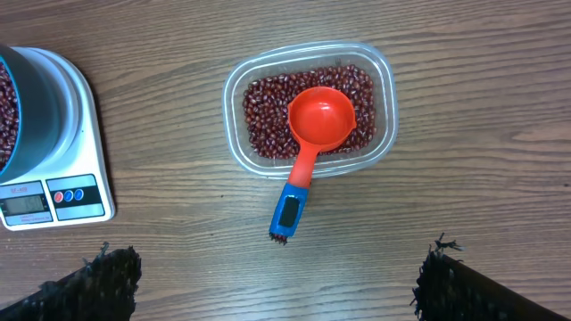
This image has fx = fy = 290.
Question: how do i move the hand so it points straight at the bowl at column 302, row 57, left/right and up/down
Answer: The move is 1.6 cm right and 4.6 cm up.

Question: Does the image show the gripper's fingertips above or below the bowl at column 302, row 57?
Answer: The gripper's fingertips appear below the bowl at column 302, row 57 in the image.

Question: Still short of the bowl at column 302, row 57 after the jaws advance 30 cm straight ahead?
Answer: No.

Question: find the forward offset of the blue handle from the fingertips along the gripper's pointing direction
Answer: Approx. 14.2 cm.

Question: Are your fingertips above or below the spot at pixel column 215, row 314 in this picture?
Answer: In the picture, the fingertips are above the spot at pixel column 215, row 314.

